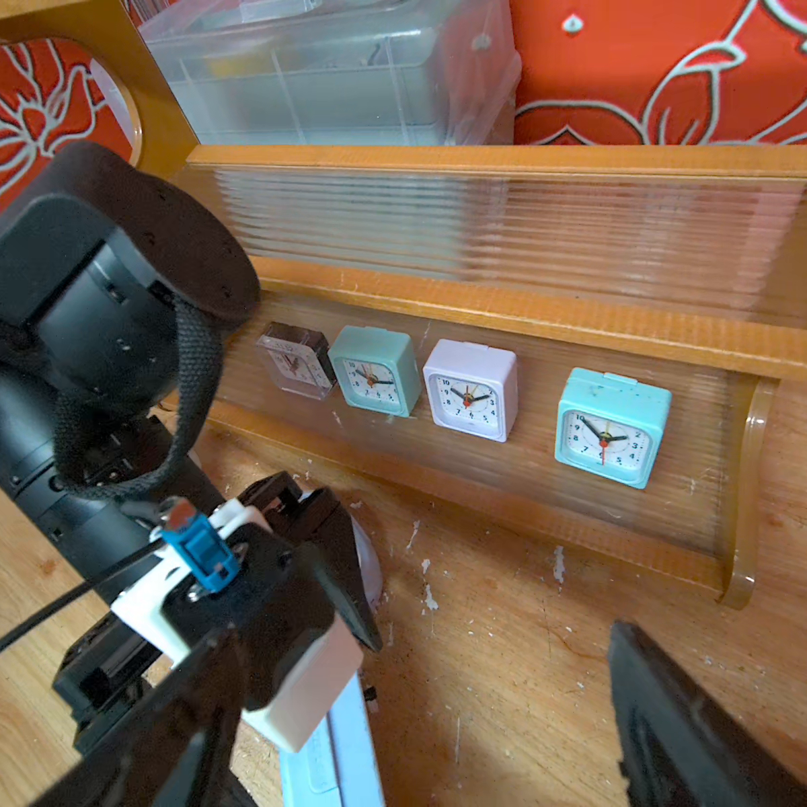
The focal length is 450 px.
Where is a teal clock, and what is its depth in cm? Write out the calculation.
Location: (614, 410)
Edge pixels: (594, 472), (624, 377)
Size in pixels = sqrt((624 - 594)^2 + (472 - 377)^2) = 100 px
Actual size ≈ 6.3 cm
Depth = focal length * actual size / size in pixels = 450 * 6.3 / 100 = 28.4 cm
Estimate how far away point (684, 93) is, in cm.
46.5
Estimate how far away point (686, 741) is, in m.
0.069
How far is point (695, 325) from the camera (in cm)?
19.3
